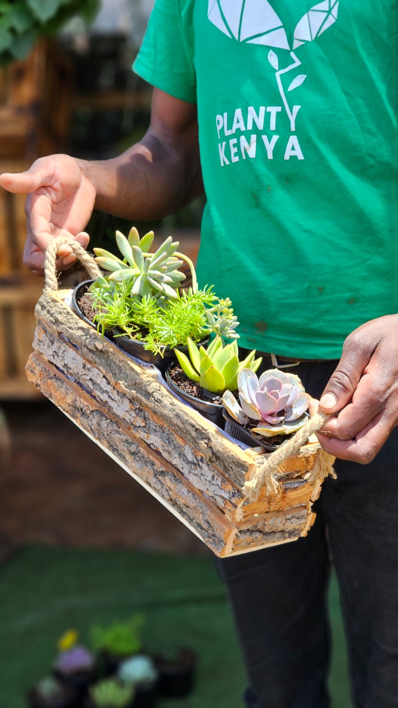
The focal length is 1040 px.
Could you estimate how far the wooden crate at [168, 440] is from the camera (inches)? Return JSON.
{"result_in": 41.0}
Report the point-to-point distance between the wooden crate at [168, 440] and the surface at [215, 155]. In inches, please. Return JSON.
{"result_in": 14.0}
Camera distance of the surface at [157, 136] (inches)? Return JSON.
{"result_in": 54.3}
